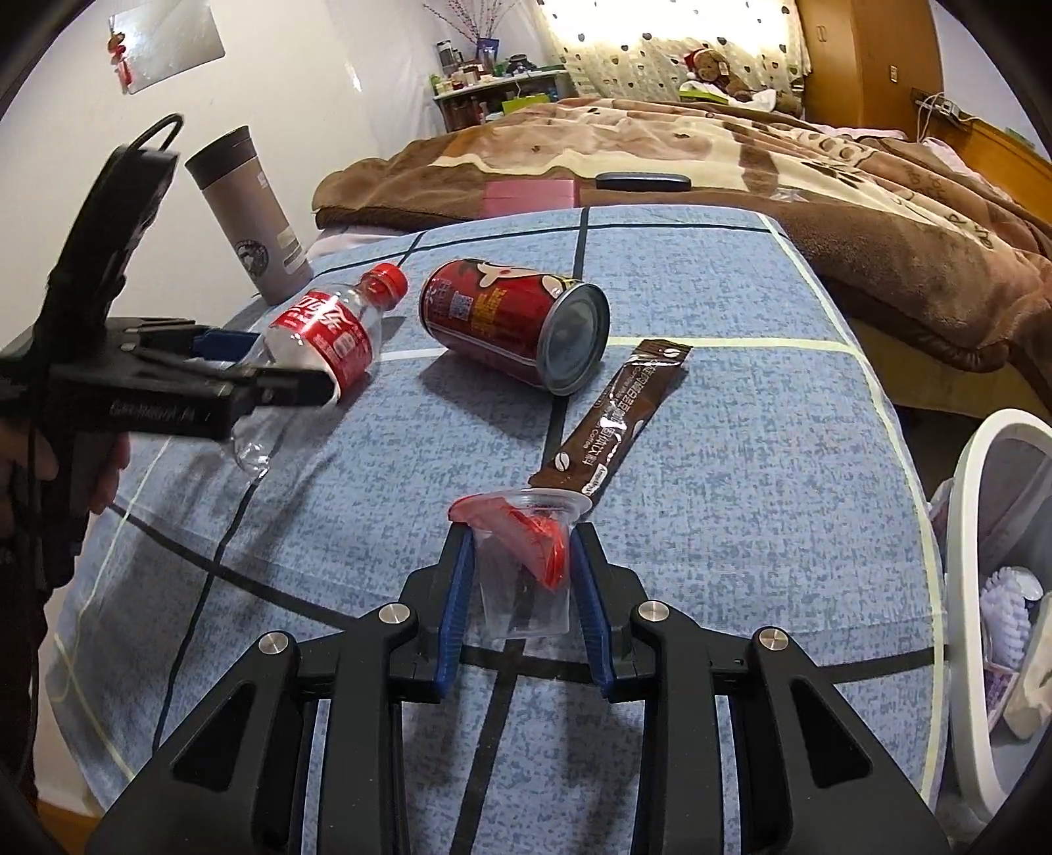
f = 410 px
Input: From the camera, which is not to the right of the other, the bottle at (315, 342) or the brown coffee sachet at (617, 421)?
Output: the bottle
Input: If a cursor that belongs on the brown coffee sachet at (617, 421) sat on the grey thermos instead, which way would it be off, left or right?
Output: left
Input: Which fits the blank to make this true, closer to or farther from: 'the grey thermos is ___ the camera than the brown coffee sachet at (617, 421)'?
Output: farther from
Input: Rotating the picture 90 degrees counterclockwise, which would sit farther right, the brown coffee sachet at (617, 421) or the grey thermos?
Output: the brown coffee sachet
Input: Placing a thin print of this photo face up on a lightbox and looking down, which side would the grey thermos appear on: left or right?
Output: left
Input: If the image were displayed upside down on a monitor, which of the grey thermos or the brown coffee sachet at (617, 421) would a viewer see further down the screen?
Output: the grey thermos
